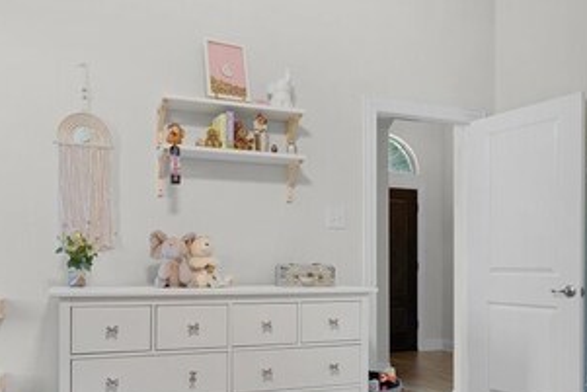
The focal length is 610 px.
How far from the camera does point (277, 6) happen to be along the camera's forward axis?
3.44m

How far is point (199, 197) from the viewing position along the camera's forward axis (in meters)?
3.15

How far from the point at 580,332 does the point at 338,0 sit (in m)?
2.24

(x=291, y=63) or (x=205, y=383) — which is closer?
(x=205, y=383)

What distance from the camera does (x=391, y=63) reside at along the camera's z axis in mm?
3734

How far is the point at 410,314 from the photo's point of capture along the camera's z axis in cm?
676

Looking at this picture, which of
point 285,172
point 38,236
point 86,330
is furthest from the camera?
point 285,172

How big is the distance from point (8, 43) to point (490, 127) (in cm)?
269

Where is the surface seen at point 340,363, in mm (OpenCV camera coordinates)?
(220, 799, 2839)

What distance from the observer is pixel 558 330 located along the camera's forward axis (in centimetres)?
322

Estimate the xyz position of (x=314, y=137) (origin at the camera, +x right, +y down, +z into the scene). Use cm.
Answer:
(12, -32, 346)

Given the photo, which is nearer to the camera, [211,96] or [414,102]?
[211,96]

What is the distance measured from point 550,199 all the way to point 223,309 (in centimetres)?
189

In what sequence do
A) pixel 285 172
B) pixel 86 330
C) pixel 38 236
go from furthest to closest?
pixel 285 172
pixel 38 236
pixel 86 330

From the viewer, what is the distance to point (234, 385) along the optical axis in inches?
102

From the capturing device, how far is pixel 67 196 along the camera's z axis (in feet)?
9.38

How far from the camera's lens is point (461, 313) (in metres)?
3.90

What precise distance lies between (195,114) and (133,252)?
2.59 feet

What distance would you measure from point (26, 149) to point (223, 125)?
37.2 inches

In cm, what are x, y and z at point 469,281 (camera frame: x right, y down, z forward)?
(109, 54, 380)

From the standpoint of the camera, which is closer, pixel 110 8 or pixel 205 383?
pixel 205 383

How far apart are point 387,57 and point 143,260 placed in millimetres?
1884

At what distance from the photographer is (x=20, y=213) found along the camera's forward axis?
2.78 meters
